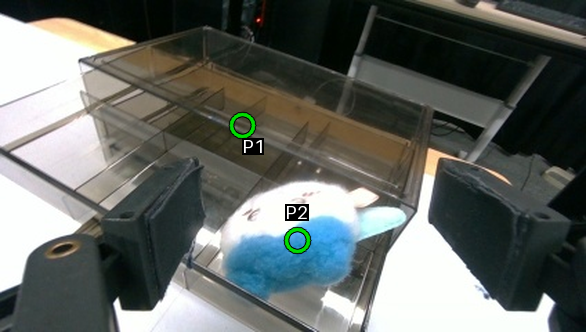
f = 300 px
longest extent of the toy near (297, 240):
8.6 centimeters
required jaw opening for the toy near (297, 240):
4.7 centimeters
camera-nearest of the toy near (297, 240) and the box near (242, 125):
the toy
